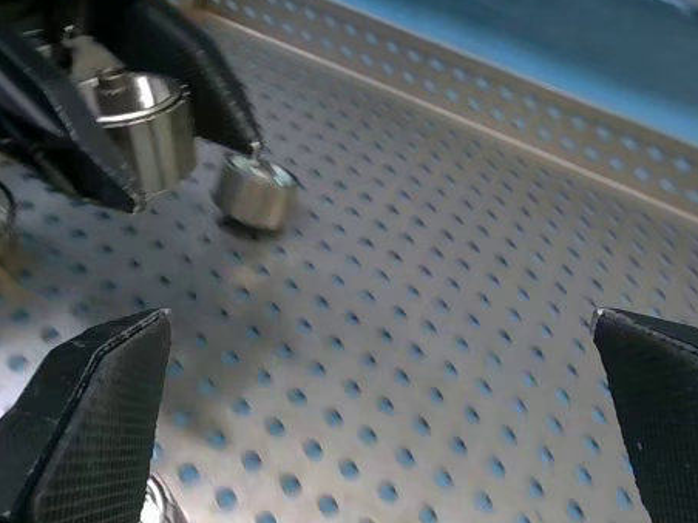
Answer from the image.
Q: What's the camera's distance to the surface at (567, 323), in metres?
A: About 0.283 m.
Q: Where along the depth axis is the surface at (94, 42), counting from the camera, in metres?
A: About 0.202 m.
Q: What's the distance from my viewpoint to the surface at (139, 284), in metres?
A: About 0.247 m.
Q: Which is nearest the camera out of the surface at (22, 340) and the surface at (365, 204)?
A: The surface at (22, 340).
